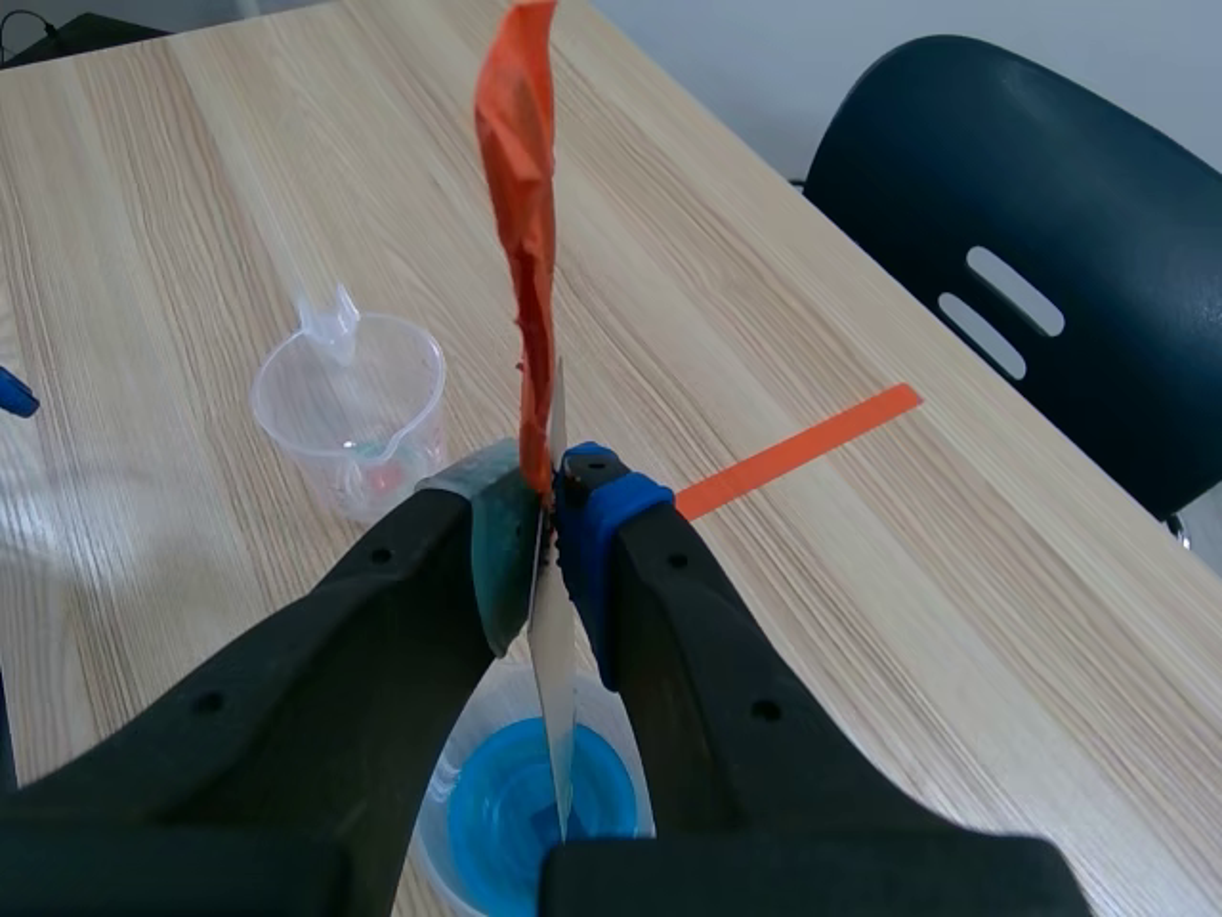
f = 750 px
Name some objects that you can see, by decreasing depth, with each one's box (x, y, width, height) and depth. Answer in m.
1. dark blue chair: [804, 36, 418, 484], 0.673 m
2. orange paper strip: [676, 384, 246, 138], 0.457 m
3. clear plastic cup: [250, 287, 197, 236], 0.439 m
4. blue liquid: [447, 718, 191, 199], 0.330 m
5. clear plastic cup: [412, 663, 241, 254], 0.328 m

